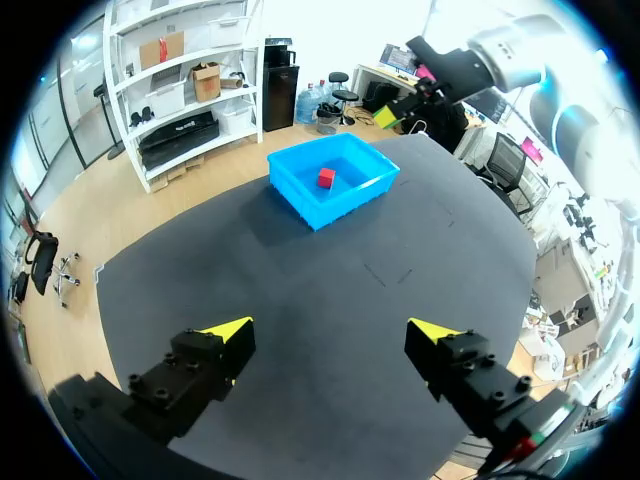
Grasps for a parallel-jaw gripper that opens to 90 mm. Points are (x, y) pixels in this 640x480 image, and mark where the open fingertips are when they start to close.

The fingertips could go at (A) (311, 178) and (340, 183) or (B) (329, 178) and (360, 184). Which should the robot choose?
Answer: A

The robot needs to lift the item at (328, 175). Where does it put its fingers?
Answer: [[313, 180], [337, 185]]

